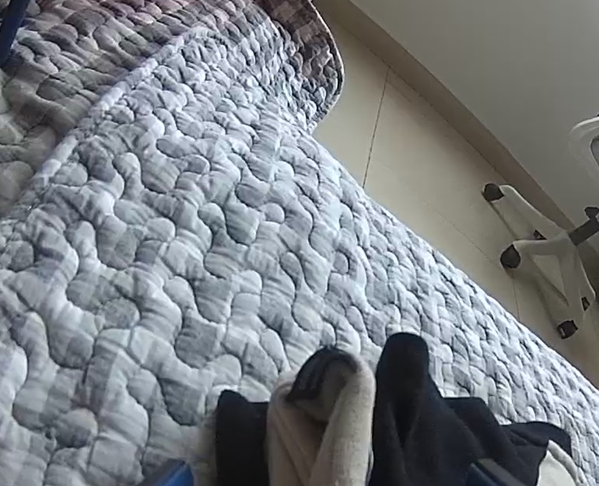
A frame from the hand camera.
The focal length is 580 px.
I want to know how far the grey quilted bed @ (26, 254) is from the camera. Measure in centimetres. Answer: 19.9 cm
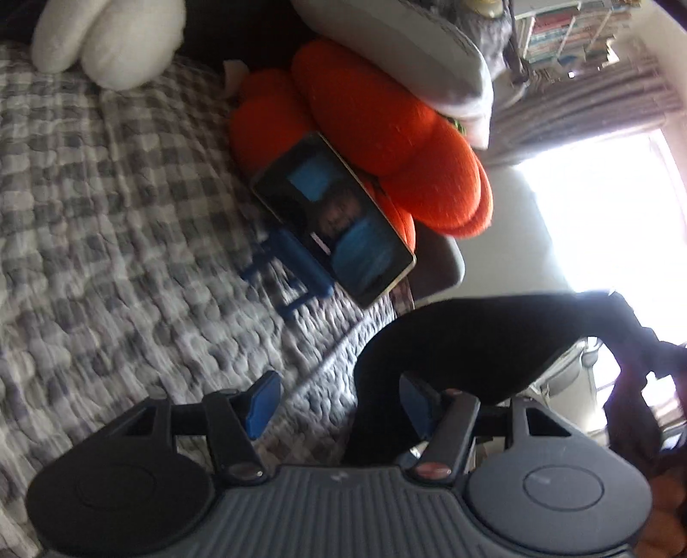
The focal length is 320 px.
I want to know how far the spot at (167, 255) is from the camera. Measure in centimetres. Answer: 21.4 cm
